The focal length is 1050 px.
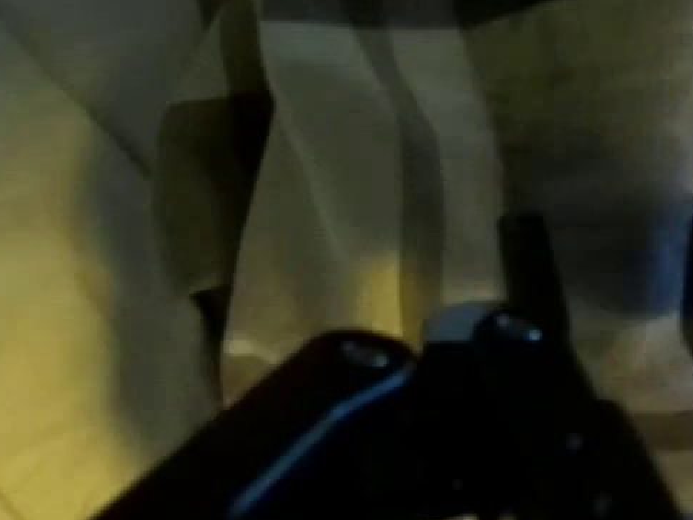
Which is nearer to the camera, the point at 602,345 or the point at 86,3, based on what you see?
the point at 602,345

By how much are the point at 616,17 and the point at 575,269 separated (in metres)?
0.042

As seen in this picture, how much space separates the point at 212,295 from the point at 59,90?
0.064 m

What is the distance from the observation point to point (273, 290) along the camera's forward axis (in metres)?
0.204

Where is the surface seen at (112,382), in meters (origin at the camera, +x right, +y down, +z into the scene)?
(-0.058, 0.030, 0.269)

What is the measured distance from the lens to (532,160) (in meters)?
0.165

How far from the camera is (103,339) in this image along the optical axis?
265mm

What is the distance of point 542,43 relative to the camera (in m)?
0.160

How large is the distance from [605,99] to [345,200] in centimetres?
4.9

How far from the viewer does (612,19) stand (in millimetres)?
155

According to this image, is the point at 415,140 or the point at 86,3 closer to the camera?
the point at 415,140

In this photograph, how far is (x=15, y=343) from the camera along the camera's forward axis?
25.8 cm

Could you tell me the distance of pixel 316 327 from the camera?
0.646 ft

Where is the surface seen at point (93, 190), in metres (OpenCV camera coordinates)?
(-0.060, -0.017, 0.256)

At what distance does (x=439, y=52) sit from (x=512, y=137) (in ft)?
0.060

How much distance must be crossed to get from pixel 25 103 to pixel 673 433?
16.0cm

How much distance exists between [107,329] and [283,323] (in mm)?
77

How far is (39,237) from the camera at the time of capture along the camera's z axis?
25.4 centimetres

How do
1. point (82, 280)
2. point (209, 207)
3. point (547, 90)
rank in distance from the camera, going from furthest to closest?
point (82, 280)
point (209, 207)
point (547, 90)

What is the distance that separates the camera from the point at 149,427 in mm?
275

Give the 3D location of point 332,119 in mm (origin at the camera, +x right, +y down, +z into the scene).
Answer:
(-2, -24, 178)

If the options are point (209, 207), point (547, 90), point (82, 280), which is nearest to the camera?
point (547, 90)
